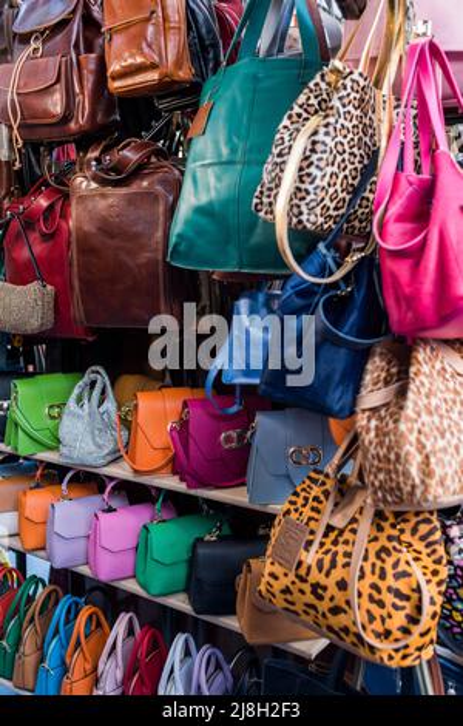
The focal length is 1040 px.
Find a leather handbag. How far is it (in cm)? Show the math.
Location: (360, 572)
Edges: (292, 495), (431, 655)
Span in the image = √((431 - 292)² + (655 - 495)²) = 212 px
True span ≈ 30.7 cm
Depth = focal length × true span / span in the image = 1040 × 30.7 / 212 = 150.6 cm
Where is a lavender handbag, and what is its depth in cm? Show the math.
Location: (73, 525)
Edges: (53, 566), (104, 479)
Span in the image = √((104 - 53)² + (566 - 479)²) = 101 px
True span ≈ 21.8 cm
Depth = focal length × true span / span in the image = 1040 × 21.8 / 101 = 224.5 cm
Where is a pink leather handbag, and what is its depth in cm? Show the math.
Location: (121, 536)
Edges: (93, 573), (162, 493)
Span in the image = √((162 - 93)² + (573 - 493)²) = 106 px
True span ≈ 22.4 cm
Depth = focal length × true span / span in the image = 1040 × 22.4 / 106 = 219.8 cm
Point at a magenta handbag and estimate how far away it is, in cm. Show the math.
Location: (215, 441)
Edges: (187, 485), (247, 396)
Span in the image = √((247 - 187)² + (485 - 396)²) = 107 px
True span ≈ 21.1 cm
Depth = focal length × true span / span in the image = 1040 × 21.1 / 107 = 205.1 cm
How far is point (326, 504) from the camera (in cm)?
155.2
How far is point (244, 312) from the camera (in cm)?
178.6
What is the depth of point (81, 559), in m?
2.269
